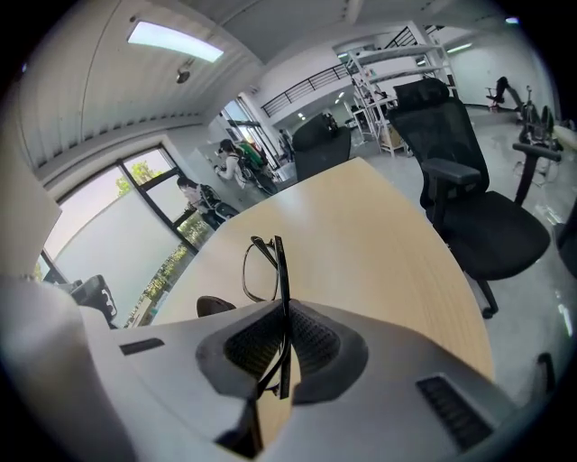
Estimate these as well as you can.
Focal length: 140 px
Please tell me the depth of pixel <332, 192> as seen from the camera.
41.8 cm or so.
How far from the case located at <215, 306> is pixel <251, 215>?
Estimated: 51.7 cm.
Estimate the true distance between pixel <239, 215> and pixel <332, 192>.
64.2 cm or so.
Which is nearer to the camera, would you say: pixel <211, 125> or the case located at <215, 306>?
The case located at <215, 306>, I think.
Farther one, pixel <238, 226> or pixel <239, 215>?
I'd go with pixel <239, 215>.
